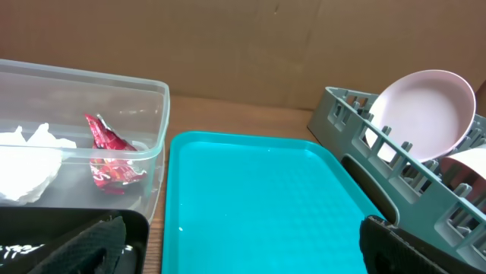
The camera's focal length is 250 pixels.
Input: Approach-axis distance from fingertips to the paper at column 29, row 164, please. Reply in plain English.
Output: To be level with the paper at column 29, row 164, the gripper must still advance 0.107 metres.
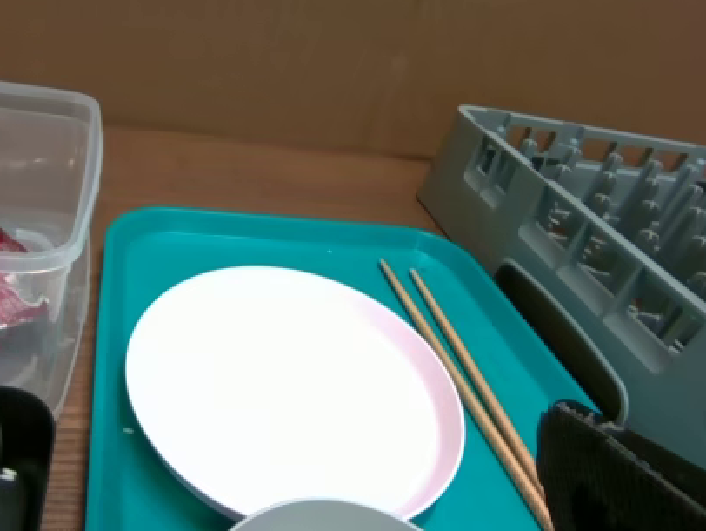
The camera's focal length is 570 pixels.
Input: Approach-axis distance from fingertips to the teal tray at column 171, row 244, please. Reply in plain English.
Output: To be level with the teal tray at column 171, row 244, the gripper must still advance 0.302 metres.
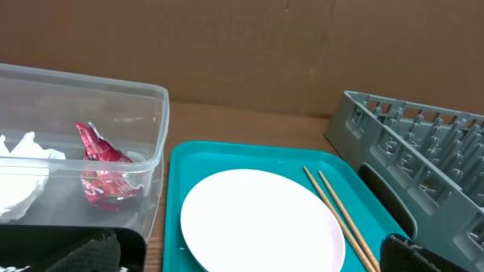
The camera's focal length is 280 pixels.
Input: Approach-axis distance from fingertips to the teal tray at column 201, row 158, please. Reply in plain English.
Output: To be level with the teal tray at column 201, row 158, the gripper must still advance 0.302 metres.
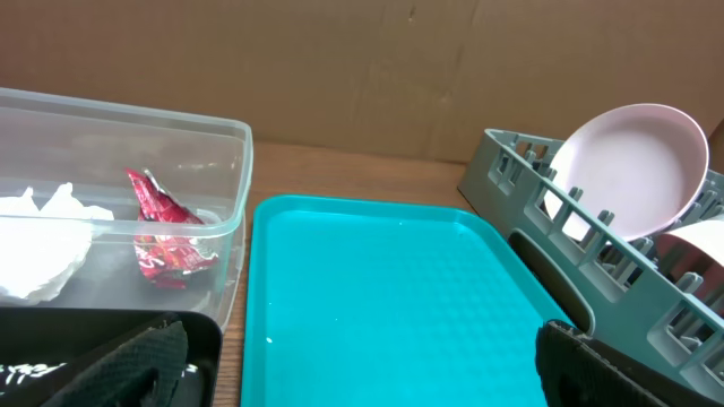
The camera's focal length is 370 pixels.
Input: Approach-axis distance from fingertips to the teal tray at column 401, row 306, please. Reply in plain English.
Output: To be level with the teal tray at column 401, row 306, the gripper must still advance 0.194 metres.
